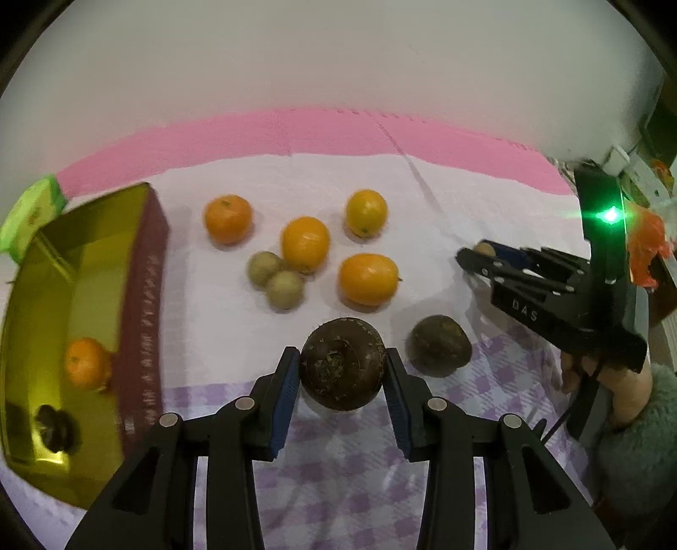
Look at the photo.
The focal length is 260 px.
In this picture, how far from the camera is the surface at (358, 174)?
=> Maybe 0.260 metres.
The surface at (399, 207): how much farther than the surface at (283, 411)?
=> Around 0.158 metres, I think.
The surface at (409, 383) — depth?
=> Estimated at 0.088 metres.
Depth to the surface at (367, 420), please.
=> The depth is 0.139 metres.
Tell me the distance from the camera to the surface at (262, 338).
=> The camera is 0.157 metres from the surface at (262, 338).
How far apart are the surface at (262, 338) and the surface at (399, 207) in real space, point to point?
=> Estimated: 0.174 metres.
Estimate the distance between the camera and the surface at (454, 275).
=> The surface at (454, 275) sits about 0.205 metres away.
